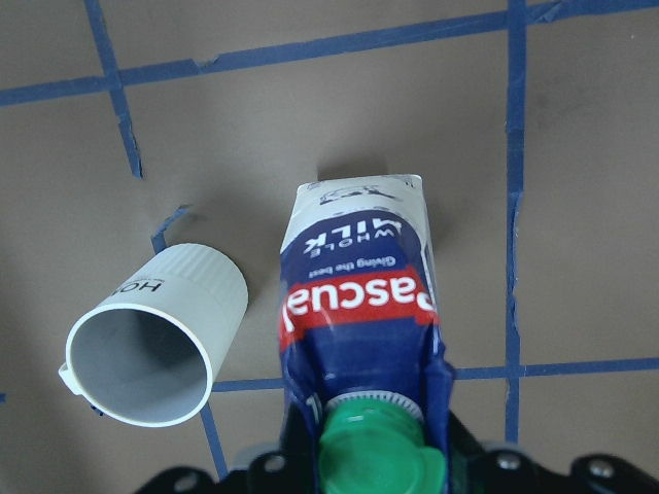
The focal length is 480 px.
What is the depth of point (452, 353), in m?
0.353
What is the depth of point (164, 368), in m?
0.326
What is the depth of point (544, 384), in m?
0.356
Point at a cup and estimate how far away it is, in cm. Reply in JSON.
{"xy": [145, 352], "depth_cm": 32.8}
